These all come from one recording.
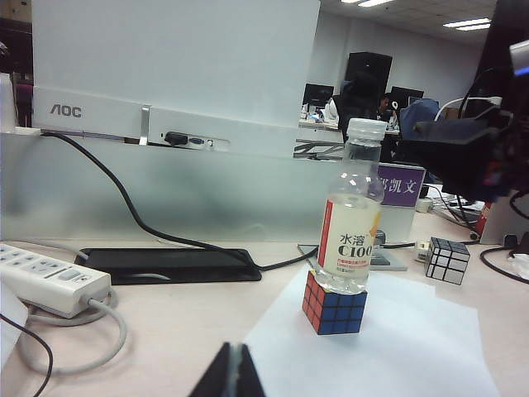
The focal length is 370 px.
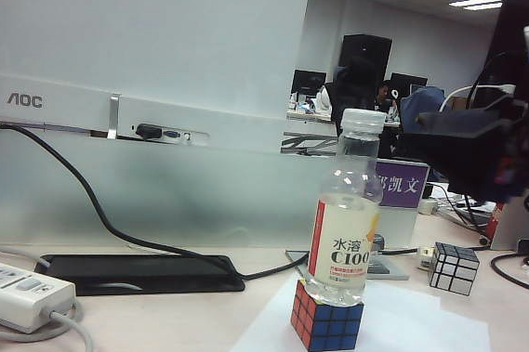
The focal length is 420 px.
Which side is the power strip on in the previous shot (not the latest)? left
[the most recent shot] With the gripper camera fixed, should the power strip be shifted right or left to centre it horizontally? right
